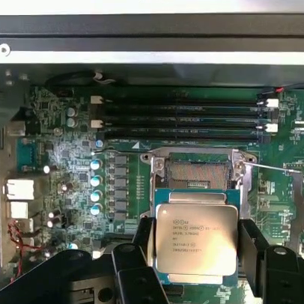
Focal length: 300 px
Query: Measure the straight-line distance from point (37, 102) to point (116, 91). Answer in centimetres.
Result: approx. 7.6 cm
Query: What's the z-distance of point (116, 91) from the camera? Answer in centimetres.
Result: approx. 26.9 cm
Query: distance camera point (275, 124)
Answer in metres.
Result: approx. 0.235 m
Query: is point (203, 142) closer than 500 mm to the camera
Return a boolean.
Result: true
